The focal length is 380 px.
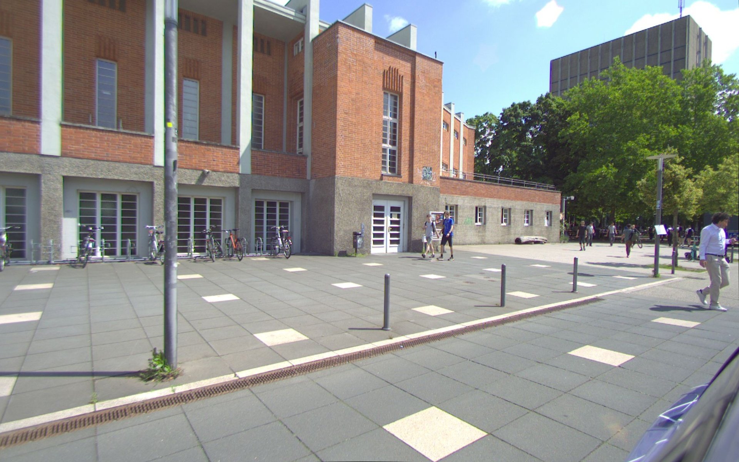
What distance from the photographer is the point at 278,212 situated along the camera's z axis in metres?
16.8

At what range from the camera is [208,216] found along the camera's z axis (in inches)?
593

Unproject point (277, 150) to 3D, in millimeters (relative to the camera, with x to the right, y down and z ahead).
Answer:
(-4230, -3542, 18523)

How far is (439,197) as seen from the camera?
1868 centimetres

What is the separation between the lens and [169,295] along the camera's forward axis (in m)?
7.35

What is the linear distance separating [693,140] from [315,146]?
37.8 meters

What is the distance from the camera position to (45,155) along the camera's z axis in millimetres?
11447

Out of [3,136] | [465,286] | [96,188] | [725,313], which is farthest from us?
[96,188]

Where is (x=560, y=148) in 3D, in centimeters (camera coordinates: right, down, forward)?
(2275, -871, 4440)

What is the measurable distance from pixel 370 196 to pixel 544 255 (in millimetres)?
8915

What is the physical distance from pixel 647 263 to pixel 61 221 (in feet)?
71.8

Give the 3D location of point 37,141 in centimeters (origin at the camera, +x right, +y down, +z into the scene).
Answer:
(-969, -243, 1133)

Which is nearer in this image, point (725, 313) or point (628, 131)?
point (725, 313)

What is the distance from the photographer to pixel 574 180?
37964 mm

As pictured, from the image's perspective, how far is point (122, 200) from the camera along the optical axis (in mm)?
13360

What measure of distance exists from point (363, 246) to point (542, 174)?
39.2 metres

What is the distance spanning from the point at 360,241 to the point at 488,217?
44.9 feet

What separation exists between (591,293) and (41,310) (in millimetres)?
10816

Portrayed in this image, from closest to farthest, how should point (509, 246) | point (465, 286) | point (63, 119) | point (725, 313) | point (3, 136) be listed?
point (725, 313) < point (465, 286) < point (3, 136) < point (63, 119) < point (509, 246)

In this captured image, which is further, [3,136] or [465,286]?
[3,136]

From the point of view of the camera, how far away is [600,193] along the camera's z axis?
116ft

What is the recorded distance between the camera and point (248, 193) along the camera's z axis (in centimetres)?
1513

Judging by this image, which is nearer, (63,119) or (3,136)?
(3,136)
